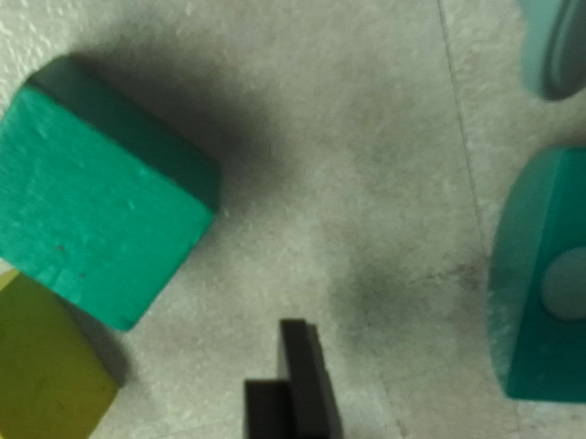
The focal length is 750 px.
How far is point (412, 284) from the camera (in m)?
0.17
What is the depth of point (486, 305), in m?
0.17
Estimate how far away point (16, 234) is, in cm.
13.7
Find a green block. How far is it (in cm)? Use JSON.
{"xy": [89, 193], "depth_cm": 13.3}
